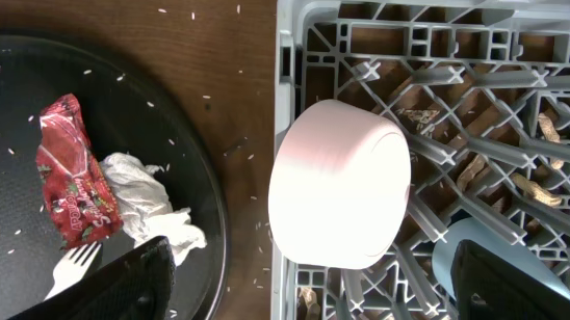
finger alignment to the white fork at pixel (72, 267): Left by 0.22 metres and down by 0.18 metres
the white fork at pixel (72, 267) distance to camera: 0.32 metres
